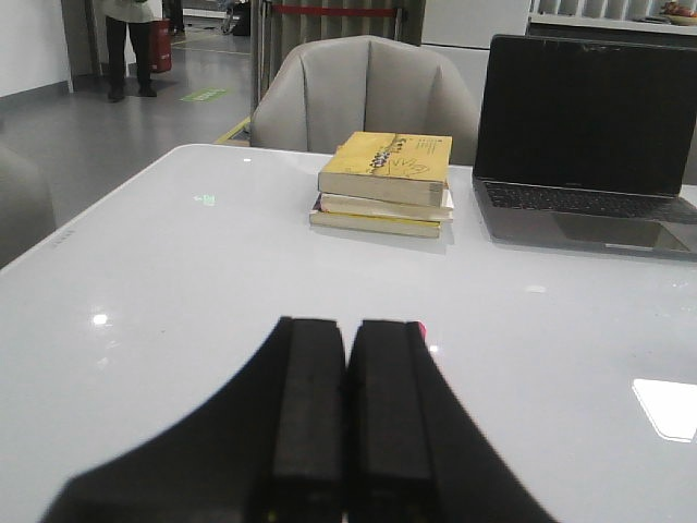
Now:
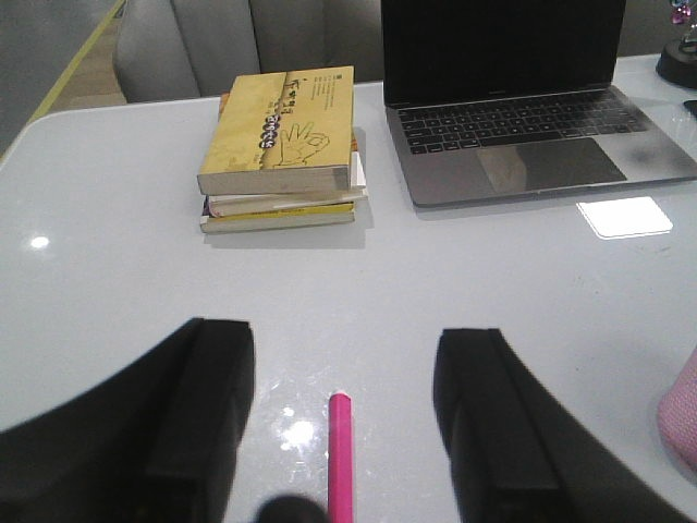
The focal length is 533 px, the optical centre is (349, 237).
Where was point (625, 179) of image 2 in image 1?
[688, 250]
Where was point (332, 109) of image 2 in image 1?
[433, 155]
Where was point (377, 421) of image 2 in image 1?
[445, 353]
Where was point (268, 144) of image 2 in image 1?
[378, 165]
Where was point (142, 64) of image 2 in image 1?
[271, 130]
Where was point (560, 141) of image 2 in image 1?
[628, 219]
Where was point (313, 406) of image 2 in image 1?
hidden
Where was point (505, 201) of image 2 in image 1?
[575, 248]
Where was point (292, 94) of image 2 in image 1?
[400, 144]
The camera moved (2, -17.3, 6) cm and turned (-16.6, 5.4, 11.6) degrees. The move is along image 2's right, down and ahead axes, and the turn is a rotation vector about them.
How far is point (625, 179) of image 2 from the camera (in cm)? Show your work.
Same point in image 1: (688, 250)
Lens distortion: small
Without the rotation = (688, 250) rotated by (16.6, -5.4, -11.6) degrees = (617, 32)
Parallax in y = 32 - 179 = -147 px
Pixels from centre = 32 - 237 = -205 px
Depth = (focal length * move down - pixels from centre * move ahead) / parallax = (533 * (-17.3) - (-205) * 6) / (-147) = (-9220.9 - (-1230)) / (-147) = -7990.9 / (-147) = 54.4 cm
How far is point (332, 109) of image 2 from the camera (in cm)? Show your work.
Same point in image 1: (433, 155)
Lens distortion: small
Without the rotation = (433, 155) rotated by (16.6, -5.4, -11.6) degrees = (351, -25)
Parallax in y = -25 - 109 = -134 px
Pixels from centre = -25 - 237 = -262 px
Depth = (focal length * move down - pixels from centre * move ahead) / parallax = (533 * (-17.3) - (-262) * 6) / (-134) = (-9220.9 - (-1572)) / (-134) = -7648.9 / (-134) = 57.1 cm
